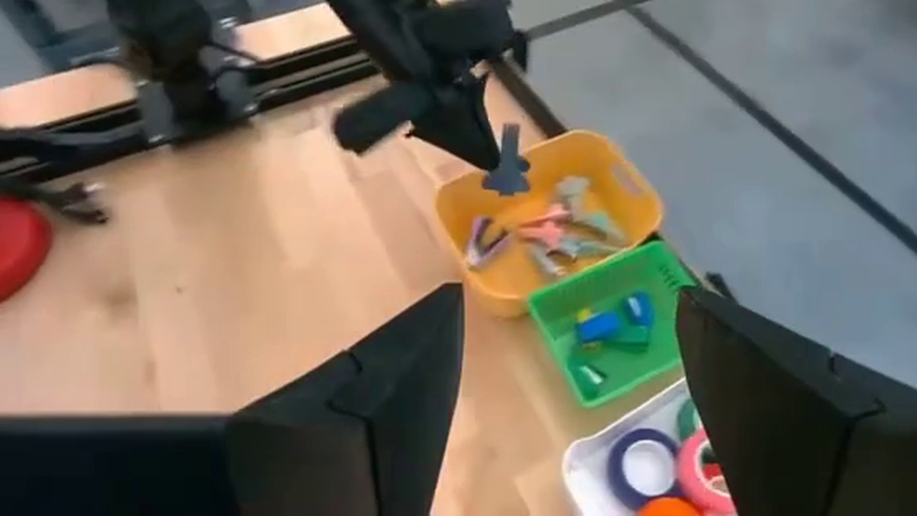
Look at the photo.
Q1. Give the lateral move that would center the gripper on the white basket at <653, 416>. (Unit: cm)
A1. 10.4 cm right

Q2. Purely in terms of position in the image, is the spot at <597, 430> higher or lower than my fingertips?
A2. lower

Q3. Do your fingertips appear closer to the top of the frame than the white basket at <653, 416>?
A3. yes

